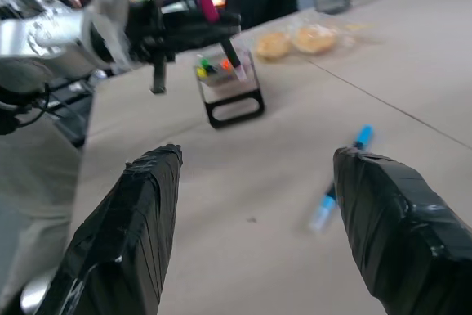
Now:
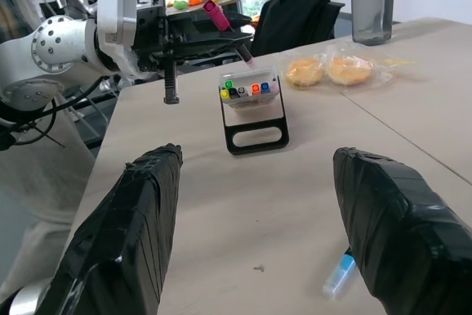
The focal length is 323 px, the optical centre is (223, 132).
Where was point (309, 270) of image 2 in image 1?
[296, 215]
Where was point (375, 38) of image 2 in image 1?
[336, 7]
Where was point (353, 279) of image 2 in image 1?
[333, 215]
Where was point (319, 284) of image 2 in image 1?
[305, 224]
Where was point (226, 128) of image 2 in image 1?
[206, 104]
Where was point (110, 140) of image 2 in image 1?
[96, 129]
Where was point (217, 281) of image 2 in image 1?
[216, 237]
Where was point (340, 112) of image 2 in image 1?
[309, 78]
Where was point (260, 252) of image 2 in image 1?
[250, 207]
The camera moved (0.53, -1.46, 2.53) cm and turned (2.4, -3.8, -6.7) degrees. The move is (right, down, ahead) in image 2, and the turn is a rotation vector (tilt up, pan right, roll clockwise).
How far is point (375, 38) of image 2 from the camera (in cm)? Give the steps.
Match in image 1: (336, 7)
Lens distortion: small
Without the rotation = (336, 7) rotated by (-2.4, 3.8, 6.7) degrees = (372, 35)
Disparity in x = 372 − 375 = -3 px, too small to triangulate
Depth by eye ≈ 67.0 cm
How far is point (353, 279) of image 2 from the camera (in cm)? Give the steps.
Match in image 1: (333, 215)
Lens distortion: small
Without the rotation = (333, 215) rotated by (-2.4, 3.8, 6.7) degrees = (347, 246)
Disparity in y = 246 − 279 = -33 px
Pixels from centre = 246 − 132 = 114 px
Depth = (focal length × move down − pixels from centre × move ahead) ÷ disparity = (323 × (-1.46) − 114 × 2.53) ÷ (-33) = (-471.58 − 288.42) ÷ (-33) = -760 ÷ (-33) = 23.0 cm
